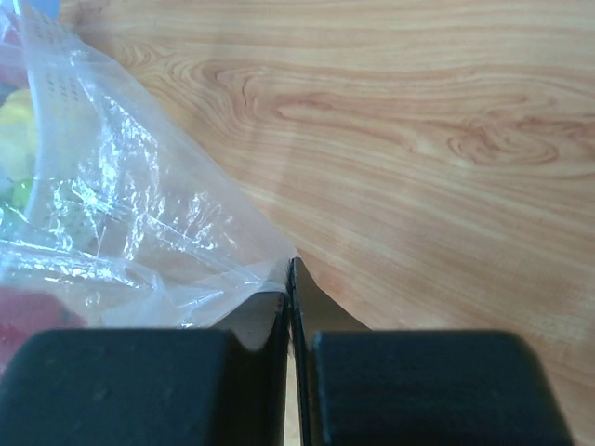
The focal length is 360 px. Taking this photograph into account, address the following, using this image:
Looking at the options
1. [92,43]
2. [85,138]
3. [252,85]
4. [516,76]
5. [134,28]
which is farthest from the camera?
[92,43]

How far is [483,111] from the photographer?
0.171 metres

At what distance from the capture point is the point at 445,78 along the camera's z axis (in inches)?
7.20

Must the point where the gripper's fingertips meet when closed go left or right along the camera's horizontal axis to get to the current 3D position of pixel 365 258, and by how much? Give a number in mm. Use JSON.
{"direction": "right", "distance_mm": 42}

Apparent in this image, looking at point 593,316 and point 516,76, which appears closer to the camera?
point 593,316

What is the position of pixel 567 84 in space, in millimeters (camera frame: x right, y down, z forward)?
(116, -58, 151)

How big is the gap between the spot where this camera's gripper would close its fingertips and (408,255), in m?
0.073

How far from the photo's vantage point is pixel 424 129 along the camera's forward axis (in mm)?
188

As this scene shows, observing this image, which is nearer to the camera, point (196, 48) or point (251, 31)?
point (251, 31)

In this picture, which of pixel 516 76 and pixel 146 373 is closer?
pixel 146 373

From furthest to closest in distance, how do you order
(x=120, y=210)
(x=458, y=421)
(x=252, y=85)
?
1. (x=120, y=210)
2. (x=252, y=85)
3. (x=458, y=421)

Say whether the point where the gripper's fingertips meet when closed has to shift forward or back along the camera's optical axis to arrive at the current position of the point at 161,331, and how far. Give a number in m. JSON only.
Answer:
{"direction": "back", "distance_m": 0.115}

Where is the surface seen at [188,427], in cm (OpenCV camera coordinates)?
(-0.8, 1.7, 2.9)

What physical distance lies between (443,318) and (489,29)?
0.142m

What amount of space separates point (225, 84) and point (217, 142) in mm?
49

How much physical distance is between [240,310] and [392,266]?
12.2 cm

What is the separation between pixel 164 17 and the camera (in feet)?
1.202

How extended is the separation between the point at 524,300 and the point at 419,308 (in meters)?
0.047

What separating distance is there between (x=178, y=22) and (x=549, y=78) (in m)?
0.325

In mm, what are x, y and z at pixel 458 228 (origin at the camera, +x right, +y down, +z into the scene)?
(80, 3, 174)

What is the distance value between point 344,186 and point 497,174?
0.269ft

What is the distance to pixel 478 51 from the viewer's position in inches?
6.86

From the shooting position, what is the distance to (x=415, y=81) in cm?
19.3

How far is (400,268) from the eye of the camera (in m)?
0.190

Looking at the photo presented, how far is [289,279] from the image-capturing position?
12.1 centimetres

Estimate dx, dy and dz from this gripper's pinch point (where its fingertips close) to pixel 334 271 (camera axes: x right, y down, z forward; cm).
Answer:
(2.5, 1.0, 6.7)

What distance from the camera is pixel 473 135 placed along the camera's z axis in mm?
173
